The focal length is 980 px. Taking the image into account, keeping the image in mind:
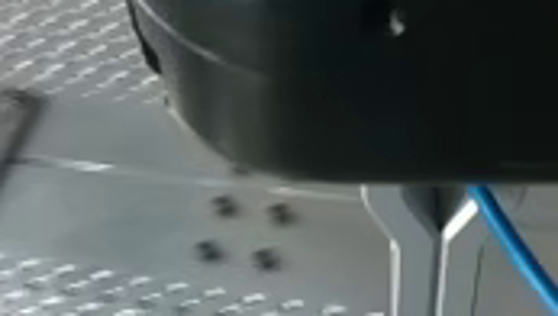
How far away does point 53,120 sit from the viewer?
22.86 inches

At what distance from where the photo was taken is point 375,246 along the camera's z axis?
1.606 ft

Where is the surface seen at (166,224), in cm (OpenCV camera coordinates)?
(-5.9, 3.5, 51.8)

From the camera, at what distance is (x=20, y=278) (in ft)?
1.661

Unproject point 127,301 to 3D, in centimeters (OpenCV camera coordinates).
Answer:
(-7.5, 7.1, 48.6)

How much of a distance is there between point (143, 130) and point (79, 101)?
1.90 inches

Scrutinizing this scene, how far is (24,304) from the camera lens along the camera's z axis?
49.4 centimetres

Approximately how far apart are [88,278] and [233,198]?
85mm

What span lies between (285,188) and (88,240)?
10.6 centimetres

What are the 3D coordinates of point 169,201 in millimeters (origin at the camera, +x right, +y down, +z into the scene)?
(-58, 23, 528)

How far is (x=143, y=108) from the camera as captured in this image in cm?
58.0

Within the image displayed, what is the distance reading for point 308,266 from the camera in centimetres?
48.7

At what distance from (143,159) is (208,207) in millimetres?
54

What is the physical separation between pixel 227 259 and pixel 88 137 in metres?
0.125

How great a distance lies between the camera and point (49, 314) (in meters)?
0.488

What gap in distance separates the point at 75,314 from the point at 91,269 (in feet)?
0.088

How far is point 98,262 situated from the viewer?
0.506 metres

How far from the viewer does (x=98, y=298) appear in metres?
0.491
